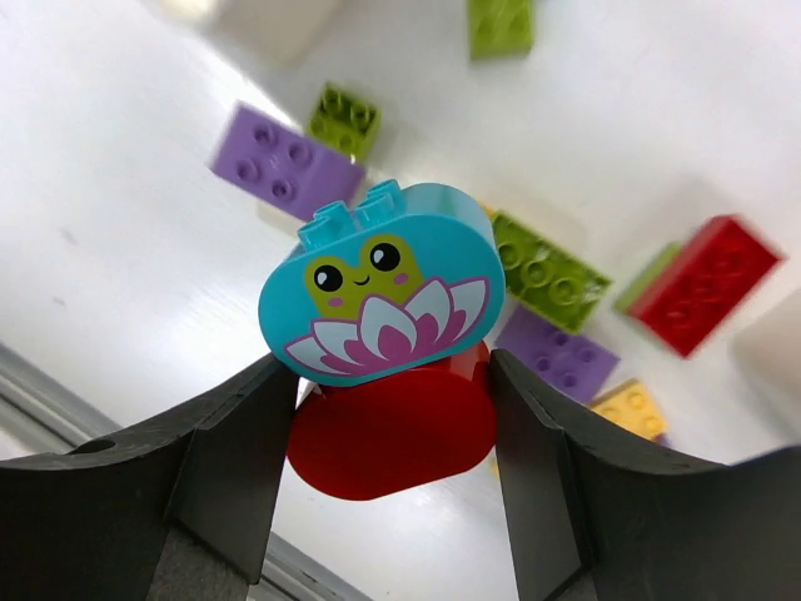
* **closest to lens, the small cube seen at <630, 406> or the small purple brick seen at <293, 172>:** small purple brick
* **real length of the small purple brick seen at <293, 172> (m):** 0.056
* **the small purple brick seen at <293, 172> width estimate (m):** 0.030
